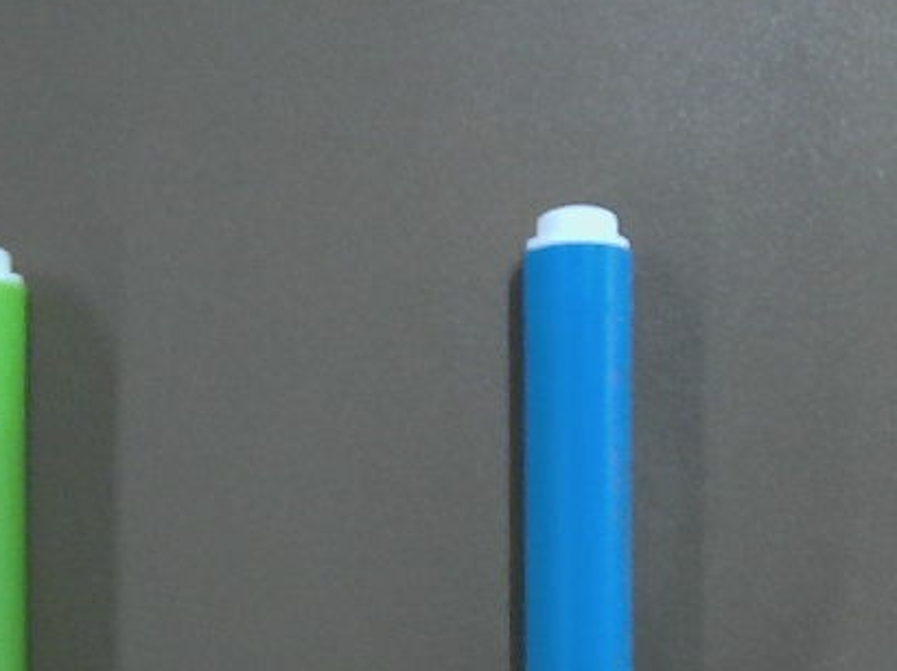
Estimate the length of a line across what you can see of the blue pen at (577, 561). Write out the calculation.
True size ≈ 1.5 cm
Opposite edges: (525, 562), (630, 561)
Size in pixels = √((630 − 525)² + (562 − 561)²) = 105 px
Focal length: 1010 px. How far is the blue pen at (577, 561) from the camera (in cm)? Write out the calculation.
Distance = focal length × true size ÷ size in pixels = 1010 × 1.5 ÷ 105 = 14.4 cm
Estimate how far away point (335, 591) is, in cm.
15.3
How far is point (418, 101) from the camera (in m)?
0.155
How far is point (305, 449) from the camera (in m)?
0.154
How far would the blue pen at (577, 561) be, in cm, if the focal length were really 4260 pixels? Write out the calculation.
Distance = focal length × true size ÷ size in pixels = 4260 × 1.5 ÷ 105 = 60.9 cm
